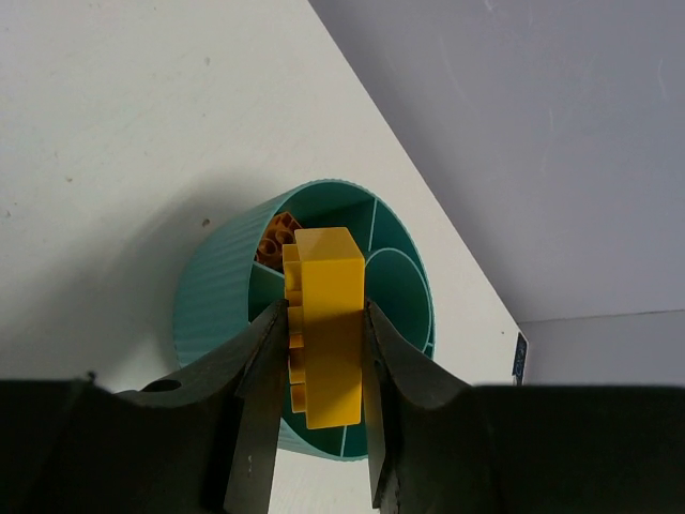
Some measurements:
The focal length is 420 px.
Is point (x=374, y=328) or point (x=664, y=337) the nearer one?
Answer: Point (x=374, y=328).
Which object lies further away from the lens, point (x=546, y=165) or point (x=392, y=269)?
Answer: Point (x=546, y=165).
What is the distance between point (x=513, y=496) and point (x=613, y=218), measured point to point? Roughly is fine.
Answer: Approximately 549 millimetres.
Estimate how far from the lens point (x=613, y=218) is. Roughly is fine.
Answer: Approximately 482 millimetres.
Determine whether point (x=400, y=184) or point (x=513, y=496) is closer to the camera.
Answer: Point (x=513, y=496).
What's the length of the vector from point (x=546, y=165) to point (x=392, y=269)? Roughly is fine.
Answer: Approximately 327 millimetres.
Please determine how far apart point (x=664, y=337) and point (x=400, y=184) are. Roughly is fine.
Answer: Approximately 400 millimetres.
